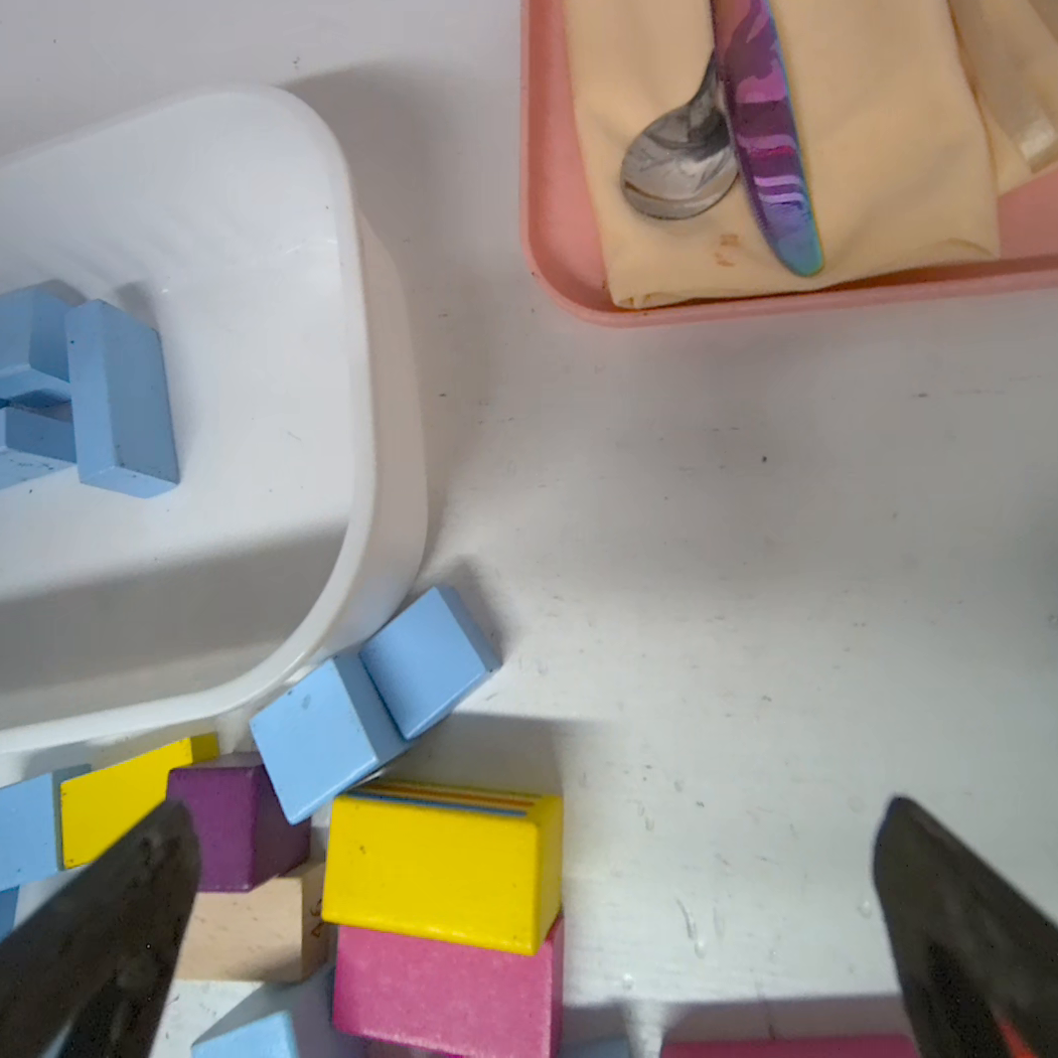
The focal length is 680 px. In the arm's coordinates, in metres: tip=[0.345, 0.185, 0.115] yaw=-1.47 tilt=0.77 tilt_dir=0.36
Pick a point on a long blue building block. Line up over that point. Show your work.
Long blue building block: pixel (8, 447)
Going straight down, the gripper lands at: (625, 744)
Offset right in the picture ≈ -0.205 m
Offset up in the picture ≈ 0.084 m
Picture right, in the arm's axes = (cos(yaw), sin(yaw)) = (cos(-1.47), sin(-1.47)) = (0.101, -0.995)
Picture up, in the arm's axes = (-sin(yaw), cos(yaw)) = (0.995, 0.101)
Move = offset right * picture right + offset up * picture up = -0.205 * (0.101, -0.995) + 0.084 * (0.995, 0.101) = (0.063, 0.212) m
Target = tip + move = (0.345, 0.185) + (0.063, 0.212) = (0.408, 0.397) m
Length of the move = sqrt(0.063^2 + 0.212^2) = 0.221 m
Already lined up (within 0.02 m)? 0.221 >= 0.02, so no
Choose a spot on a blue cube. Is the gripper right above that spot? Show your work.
Blue cube: pixel (323, 733)
Going straight down, the gripper lands at: (625, 744)
Offset right in the picture ≈ -0.079 m
Offset up in the picture ≈ 0.003 m
Picture right, in the arm's axes = (cos(yaw), sin(yaw)) = (cos(-1.47), sin(-1.47)) = (0.101, -0.995)
Picture up, in the arm's axes = (-sin(yaw), cos(yaw)) = (0.995, 0.101)
Move = offset right * picture right + offset up * picture up = -0.079 * (0.101, -0.995) + 0.003 * (0.995, 0.101) = (-0.005, 0.079) m
Target = tip + move = (0.345, 0.185) + (-0.005, 0.079) = (0.340, 0.264) m
Length of the move = sqrt((-0.005)^2 + 0.079^2) = 0.079 m
Lined up (within 0.02 m)? 0.079 >= 0.02, so no
